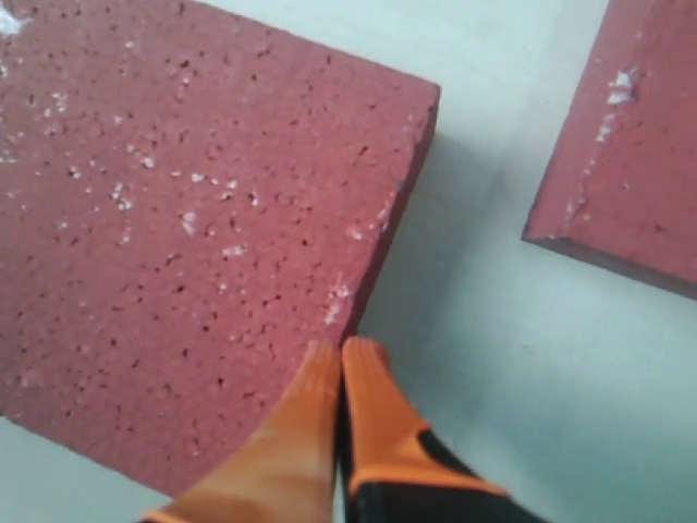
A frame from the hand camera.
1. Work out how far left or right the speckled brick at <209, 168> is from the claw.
Roughly 3.3 cm to the left for the speckled brick at <209, 168>.
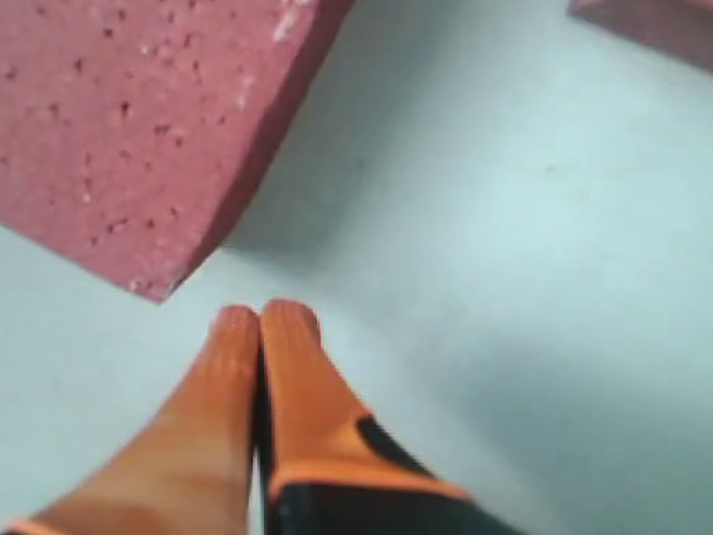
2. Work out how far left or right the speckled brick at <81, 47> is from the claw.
Roughly 3.2 cm to the left for the speckled brick at <81, 47>.
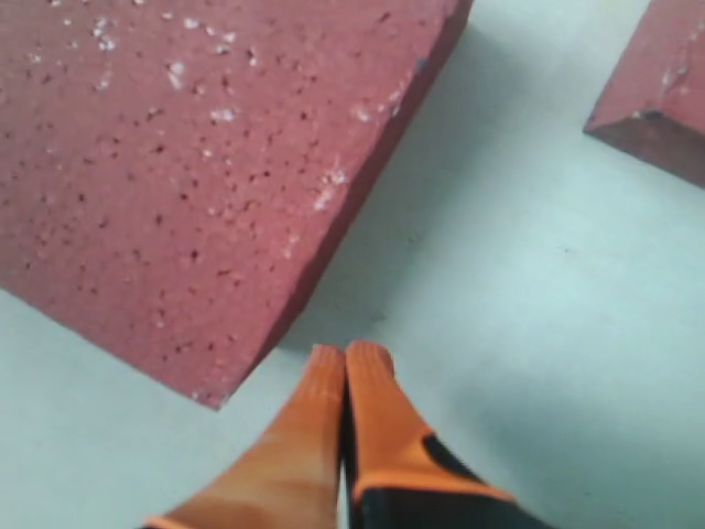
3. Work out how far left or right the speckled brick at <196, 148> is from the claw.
Roughly 3.3 cm to the left for the speckled brick at <196, 148>.
